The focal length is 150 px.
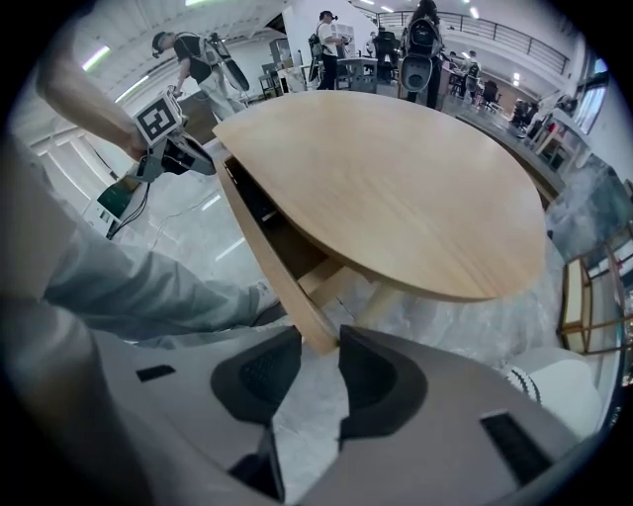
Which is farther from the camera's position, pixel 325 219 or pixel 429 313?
pixel 429 313

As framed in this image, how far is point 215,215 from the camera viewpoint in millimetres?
822

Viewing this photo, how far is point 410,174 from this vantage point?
0.380 feet

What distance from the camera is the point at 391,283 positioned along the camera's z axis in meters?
0.08

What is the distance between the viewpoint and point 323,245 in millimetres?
95

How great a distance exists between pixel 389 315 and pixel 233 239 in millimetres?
769

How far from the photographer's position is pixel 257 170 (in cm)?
14.6

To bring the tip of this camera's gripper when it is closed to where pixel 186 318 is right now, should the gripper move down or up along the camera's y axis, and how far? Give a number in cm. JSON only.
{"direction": "down", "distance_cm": 9.1}

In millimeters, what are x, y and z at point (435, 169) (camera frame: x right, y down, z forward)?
(118, -86, 117)

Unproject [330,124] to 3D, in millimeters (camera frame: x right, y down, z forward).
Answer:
(18, -206, 193)

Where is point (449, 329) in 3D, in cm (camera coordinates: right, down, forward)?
(46.1, 27.0, 39.8)

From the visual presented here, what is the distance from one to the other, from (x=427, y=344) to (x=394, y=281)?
0.53 m

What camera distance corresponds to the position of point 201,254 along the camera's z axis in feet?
2.29

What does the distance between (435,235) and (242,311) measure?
1.486 feet

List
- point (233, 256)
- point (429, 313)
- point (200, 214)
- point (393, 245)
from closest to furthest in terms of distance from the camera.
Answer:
1. point (393, 245)
2. point (429, 313)
3. point (233, 256)
4. point (200, 214)

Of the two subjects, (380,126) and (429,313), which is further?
(429,313)

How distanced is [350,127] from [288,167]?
128mm

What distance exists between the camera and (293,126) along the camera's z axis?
207mm

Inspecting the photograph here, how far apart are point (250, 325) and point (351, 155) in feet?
1.78

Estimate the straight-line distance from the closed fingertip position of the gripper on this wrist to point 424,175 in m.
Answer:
0.17

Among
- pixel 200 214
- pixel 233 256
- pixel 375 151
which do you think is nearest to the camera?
pixel 375 151

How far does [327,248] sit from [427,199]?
91 mm

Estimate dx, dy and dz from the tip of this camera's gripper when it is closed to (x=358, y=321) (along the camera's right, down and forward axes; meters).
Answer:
(0.124, 0.152, 0.315)

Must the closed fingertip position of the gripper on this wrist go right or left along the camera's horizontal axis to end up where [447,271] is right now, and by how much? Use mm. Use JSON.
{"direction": "right", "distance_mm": 85}

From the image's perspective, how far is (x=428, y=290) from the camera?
7.2 centimetres

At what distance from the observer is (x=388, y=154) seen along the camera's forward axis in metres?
0.13

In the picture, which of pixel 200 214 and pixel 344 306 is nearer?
pixel 344 306
